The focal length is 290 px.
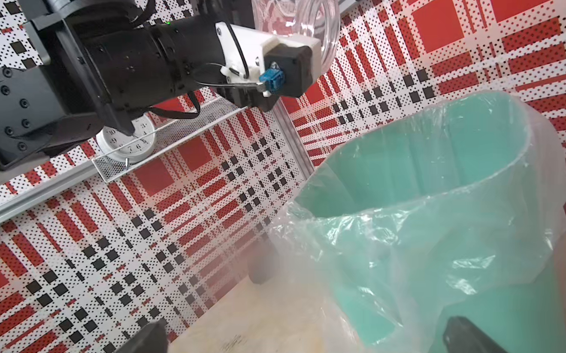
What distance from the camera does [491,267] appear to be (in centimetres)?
17.8

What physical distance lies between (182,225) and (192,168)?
0.148 meters

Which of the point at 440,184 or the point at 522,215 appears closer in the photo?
the point at 522,215

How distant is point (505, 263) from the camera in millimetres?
176

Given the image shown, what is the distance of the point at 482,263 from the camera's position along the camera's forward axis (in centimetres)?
17.8

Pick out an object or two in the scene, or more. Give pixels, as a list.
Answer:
- small clear cylindrical jar [299,21]

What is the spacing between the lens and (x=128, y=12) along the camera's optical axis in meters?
0.237

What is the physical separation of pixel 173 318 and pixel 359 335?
2.209 feet

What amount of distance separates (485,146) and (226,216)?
2.247 ft

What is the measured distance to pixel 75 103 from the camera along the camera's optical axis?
23.5 centimetres

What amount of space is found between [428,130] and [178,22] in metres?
0.293

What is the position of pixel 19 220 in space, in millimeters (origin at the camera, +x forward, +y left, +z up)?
(633, 539, -86)

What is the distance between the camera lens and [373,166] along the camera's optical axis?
39.2 centimetres

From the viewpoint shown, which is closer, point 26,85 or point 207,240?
point 26,85

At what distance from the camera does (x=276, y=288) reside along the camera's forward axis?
67.8 centimetres

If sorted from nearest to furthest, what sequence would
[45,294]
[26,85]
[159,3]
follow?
[26,85] < [45,294] < [159,3]

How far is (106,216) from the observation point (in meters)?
0.709

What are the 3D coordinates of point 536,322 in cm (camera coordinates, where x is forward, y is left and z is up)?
(19.7, -18.7, -10.1)
